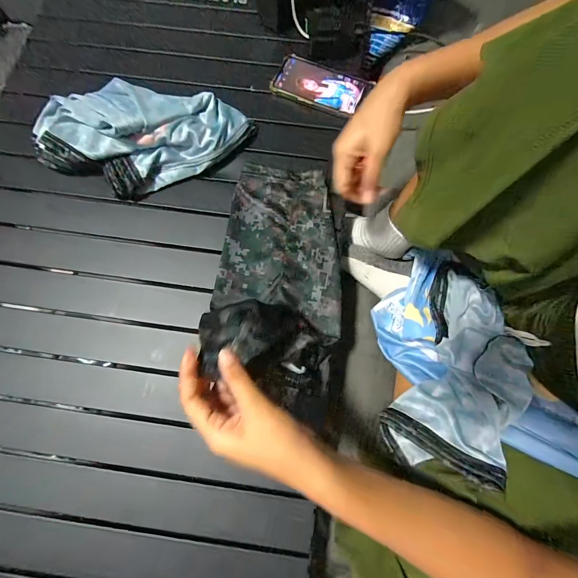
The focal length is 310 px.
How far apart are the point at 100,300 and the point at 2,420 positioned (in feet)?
0.598

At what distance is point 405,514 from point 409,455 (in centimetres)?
11.2

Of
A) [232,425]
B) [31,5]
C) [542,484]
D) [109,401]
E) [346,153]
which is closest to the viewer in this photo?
[232,425]

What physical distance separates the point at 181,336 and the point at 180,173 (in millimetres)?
245

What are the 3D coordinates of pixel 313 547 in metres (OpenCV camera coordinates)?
(0.028, 0.301, 0.357)

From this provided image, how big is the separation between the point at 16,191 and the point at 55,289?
18.1 cm

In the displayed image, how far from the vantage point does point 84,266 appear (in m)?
0.437

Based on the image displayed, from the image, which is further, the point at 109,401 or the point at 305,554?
the point at 109,401

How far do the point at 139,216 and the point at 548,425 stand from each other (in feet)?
1.920

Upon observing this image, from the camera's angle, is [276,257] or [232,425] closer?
[232,425]

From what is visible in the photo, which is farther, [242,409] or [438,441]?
[438,441]

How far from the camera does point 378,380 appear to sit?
482 millimetres

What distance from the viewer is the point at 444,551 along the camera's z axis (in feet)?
0.769

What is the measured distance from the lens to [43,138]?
1.438 feet

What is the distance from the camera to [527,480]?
1.483 ft

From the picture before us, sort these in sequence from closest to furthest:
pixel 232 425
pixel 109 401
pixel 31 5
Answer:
pixel 232 425 → pixel 109 401 → pixel 31 5

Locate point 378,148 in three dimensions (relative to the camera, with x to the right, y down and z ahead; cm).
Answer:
(9.4, -14.7, 32.1)

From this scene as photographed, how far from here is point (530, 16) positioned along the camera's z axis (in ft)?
0.918

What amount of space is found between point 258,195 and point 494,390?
399mm

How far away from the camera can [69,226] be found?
45.4cm

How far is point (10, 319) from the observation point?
1.367ft

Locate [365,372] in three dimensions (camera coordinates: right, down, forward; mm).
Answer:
(123, 135, 495)

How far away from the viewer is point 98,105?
434 millimetres
